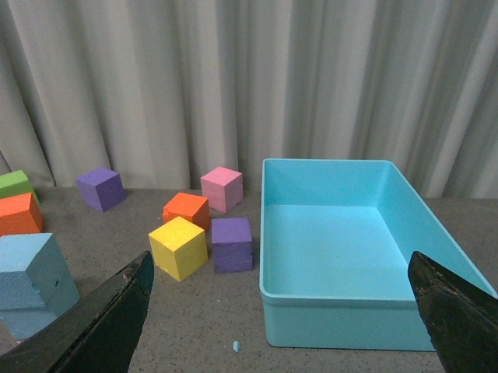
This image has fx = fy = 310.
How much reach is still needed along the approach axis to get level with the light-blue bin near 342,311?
5.3 inches in the pointing direction.
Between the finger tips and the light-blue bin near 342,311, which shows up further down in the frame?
The light-blue bin near 342,311 is further down in the frame.
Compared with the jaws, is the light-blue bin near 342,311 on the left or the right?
Should be right.
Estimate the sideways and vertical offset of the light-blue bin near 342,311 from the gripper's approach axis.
It's 3.4 inches right and 7.7 inches down.
